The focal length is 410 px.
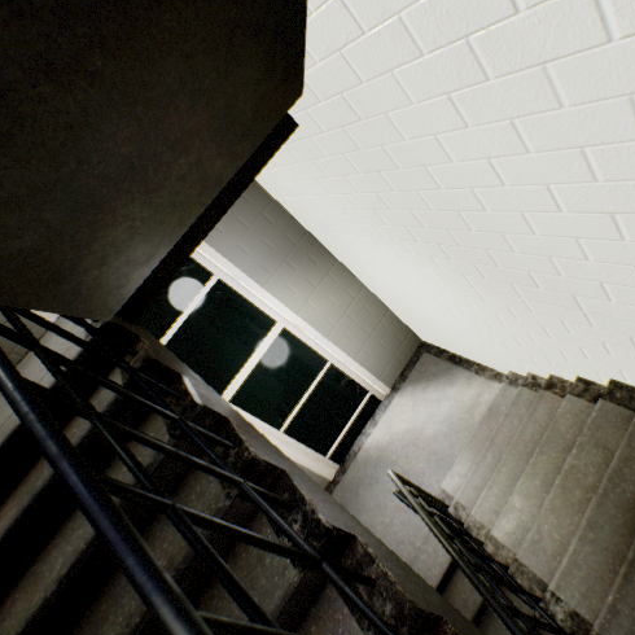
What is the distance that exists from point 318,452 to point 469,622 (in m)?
4.03

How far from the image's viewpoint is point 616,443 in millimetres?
2557

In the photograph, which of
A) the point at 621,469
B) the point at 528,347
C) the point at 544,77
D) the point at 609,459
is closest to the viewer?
the point at 544,77

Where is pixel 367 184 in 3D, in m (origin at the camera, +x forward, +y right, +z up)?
(2.58, 0.33, 0.86)

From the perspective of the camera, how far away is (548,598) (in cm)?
228

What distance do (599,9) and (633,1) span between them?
75mm

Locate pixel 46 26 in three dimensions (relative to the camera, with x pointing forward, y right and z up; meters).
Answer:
(0.81, -0.53, 0.57)

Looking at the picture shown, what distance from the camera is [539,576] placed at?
2.51m

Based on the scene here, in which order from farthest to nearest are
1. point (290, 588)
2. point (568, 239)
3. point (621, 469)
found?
point (621, 469), point (568, 239), point (290, 588)

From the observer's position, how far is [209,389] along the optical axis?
2094 mm

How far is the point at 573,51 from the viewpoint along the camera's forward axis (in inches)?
41.6

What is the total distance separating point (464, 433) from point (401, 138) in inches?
133

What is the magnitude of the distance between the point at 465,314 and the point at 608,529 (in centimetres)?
178

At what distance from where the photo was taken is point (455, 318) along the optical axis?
12.5ft

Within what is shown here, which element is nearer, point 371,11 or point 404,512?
point 371,11

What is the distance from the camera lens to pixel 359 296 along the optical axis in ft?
16.1

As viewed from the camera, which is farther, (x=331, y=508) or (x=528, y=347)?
(x=528, y=347)

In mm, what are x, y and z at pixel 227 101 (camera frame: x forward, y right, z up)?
(1555, -338, 826)

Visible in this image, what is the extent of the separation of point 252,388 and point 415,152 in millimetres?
3427

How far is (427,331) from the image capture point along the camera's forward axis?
194 inches

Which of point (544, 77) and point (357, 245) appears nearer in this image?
point (544, 77)

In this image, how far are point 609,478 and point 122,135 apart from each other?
2913 millimetres

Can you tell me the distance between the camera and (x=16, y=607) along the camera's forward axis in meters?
1.77
